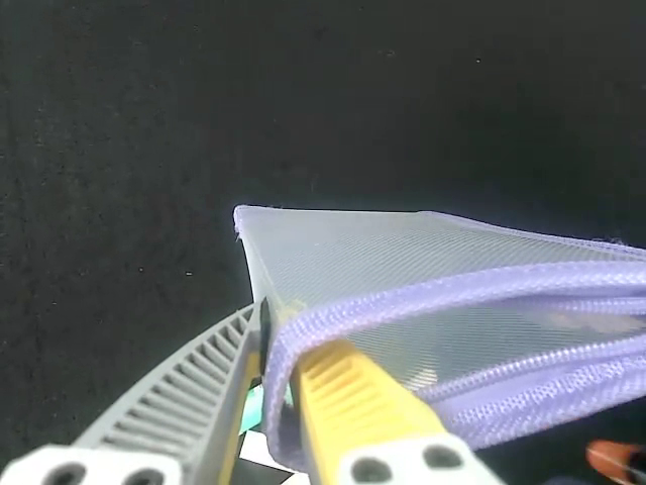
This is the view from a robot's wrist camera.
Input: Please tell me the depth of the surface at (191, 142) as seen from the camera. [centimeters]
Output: ~32.1 centimeters
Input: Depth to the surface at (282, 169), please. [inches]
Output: ~12.6 inches
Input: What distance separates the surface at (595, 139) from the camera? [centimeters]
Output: ~32.0 centimeters
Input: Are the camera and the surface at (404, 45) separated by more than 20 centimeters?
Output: yes
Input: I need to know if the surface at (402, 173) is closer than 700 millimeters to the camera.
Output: yes
